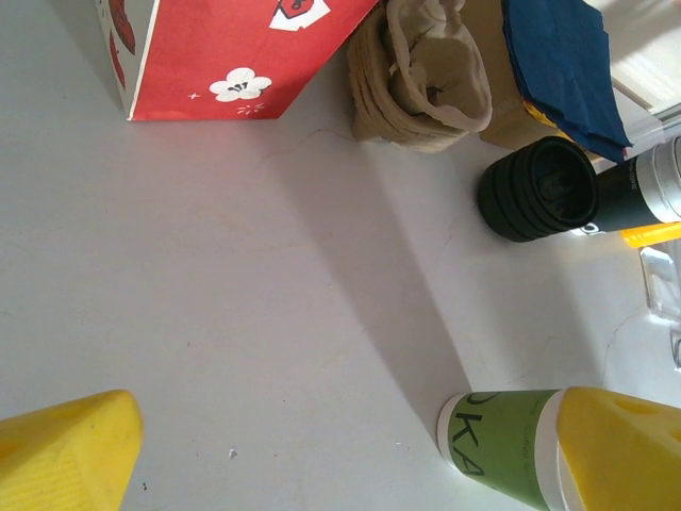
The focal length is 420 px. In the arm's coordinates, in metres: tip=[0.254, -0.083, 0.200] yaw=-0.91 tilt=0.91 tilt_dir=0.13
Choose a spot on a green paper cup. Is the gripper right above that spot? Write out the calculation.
Green paper cup: pixel (497, 437)
Where the gripper would land: (175, 396)
Offset right in the image ≈ 0.194 m
Offset up in the image ≈ -0.029 m
Image right, in the arm's axes = (cos(yaw), sin(yaw)) = (cos(-0.91), sin(-0.91)) = (0.614, -0.790)
Image up, in the arm's axes = (-sin(yaw), cos(yaw)) = (0.790, 0.614)
Move = offset right × image right + offset up × image up = 0.194 × (0.614, -0.790) + (-0.029) × (0.790, 0.614) = (0.096, -0.171) m
Goal = tip + move = (0.254, -0.083) + (0.096, -0.171) = (0.350, -0.254) m
Length of the move = √(0.096² + (-0.171)²) = 0.196 m
Lined up (within 0.02 m)? 0.196 ≥ 0.02, so no
